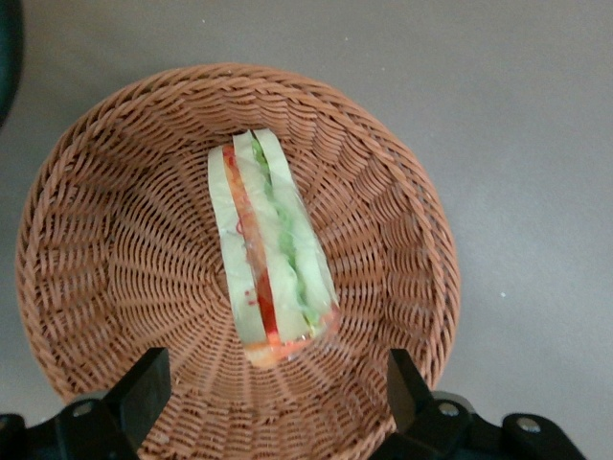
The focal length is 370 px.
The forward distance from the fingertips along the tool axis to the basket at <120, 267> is thirteen centimetres.
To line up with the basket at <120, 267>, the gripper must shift left.
